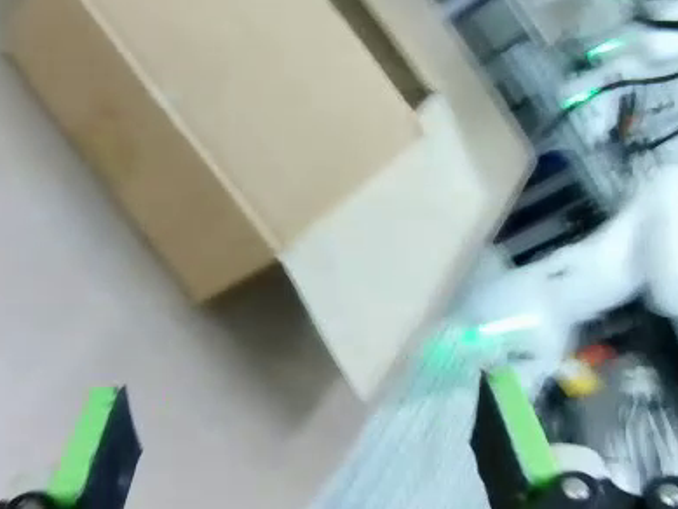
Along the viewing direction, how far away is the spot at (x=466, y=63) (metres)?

1.003 metres

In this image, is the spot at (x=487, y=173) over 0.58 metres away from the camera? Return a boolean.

true

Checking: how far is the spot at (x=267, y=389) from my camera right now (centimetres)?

48.6 centimetres

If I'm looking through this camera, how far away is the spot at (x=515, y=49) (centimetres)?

177.0 centimetres

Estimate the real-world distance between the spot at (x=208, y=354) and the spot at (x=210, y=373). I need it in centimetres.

1.4 centimetres

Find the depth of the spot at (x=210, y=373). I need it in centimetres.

45.4 centimetres

